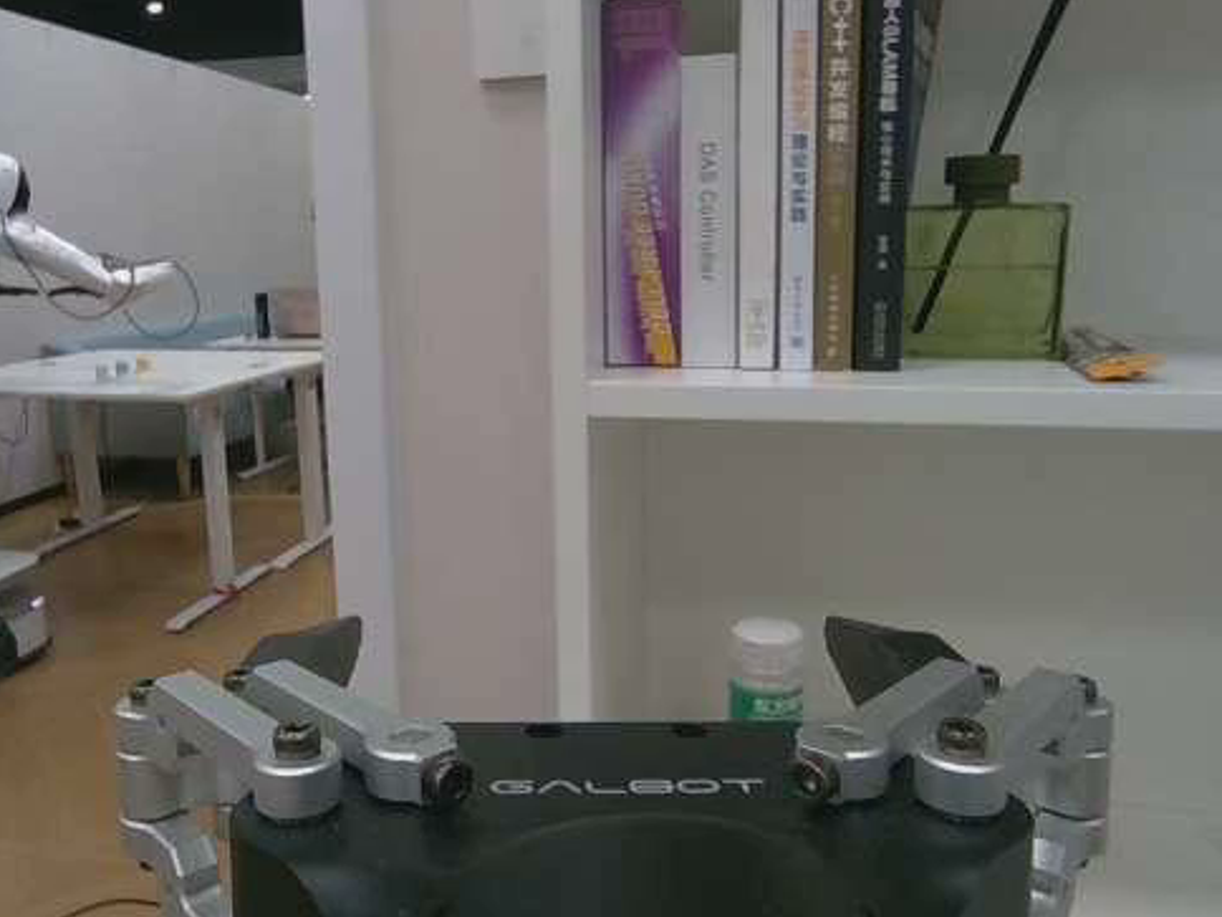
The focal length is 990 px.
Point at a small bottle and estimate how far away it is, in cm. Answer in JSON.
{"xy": [768, 645], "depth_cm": 54.1}
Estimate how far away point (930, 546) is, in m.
0.727
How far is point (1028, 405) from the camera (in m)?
0.469
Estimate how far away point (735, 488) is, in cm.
75.1
